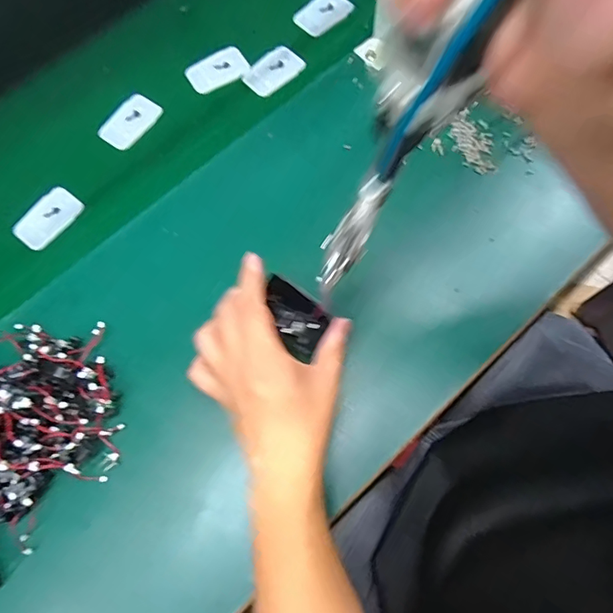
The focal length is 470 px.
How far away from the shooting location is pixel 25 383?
1.361 feet

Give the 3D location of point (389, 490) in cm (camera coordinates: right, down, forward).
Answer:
(9.7, 21.6, 54.6)

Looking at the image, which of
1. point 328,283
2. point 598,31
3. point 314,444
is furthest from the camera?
point 314,444

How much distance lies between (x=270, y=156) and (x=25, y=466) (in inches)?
15.12

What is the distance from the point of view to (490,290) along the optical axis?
529 millimetres

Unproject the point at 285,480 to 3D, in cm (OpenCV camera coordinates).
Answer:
(-1.5, 12.5, 33.6)

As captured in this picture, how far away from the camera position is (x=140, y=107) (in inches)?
20.91

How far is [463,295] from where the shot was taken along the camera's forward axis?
21.36 inches

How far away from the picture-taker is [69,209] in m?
0.501

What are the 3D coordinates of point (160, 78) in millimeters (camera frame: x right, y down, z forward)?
(-170, -265, 544)

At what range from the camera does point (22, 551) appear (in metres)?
0.393

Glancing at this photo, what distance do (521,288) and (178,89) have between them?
452mm

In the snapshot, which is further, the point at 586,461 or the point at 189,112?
the point at 189,112

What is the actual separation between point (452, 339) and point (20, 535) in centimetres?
47.7

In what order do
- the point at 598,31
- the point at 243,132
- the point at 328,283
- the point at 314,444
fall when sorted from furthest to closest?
1. the point at 243,132
2. the point at 314,444
3. the point at 328,283
4. the point at 598,31

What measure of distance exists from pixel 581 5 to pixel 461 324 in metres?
0.431

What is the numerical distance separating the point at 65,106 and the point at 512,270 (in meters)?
0.533

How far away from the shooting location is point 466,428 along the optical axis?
489 mm

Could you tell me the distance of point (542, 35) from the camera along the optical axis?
167mm

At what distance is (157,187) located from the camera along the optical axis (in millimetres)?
512

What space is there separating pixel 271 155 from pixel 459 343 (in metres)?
0.312

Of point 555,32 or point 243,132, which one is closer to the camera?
point 555,32

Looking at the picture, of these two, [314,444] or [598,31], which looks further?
[314,444]
